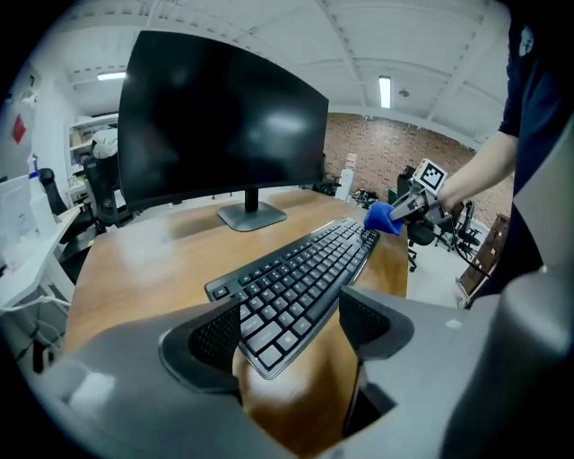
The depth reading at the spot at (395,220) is 31.6 cm.
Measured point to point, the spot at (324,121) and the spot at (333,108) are 440.9 cm apart.
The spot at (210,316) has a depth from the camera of 6.7 cm.
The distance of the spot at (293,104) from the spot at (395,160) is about 402.2 cm.
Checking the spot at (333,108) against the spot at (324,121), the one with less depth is the spot at (324,121).
